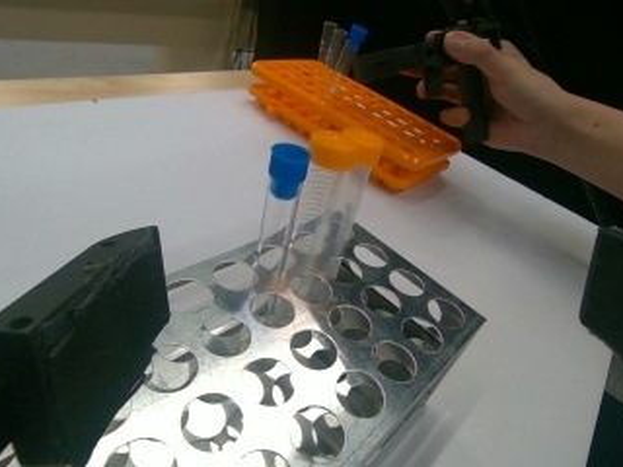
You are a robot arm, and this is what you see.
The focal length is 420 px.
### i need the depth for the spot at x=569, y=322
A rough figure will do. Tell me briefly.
Close to 344mm.

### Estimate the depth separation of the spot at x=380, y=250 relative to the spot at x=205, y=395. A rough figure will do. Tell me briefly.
Something like 92mm.

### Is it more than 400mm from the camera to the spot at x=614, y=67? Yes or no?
Yes.

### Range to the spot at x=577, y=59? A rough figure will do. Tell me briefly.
Maybe 871mm.

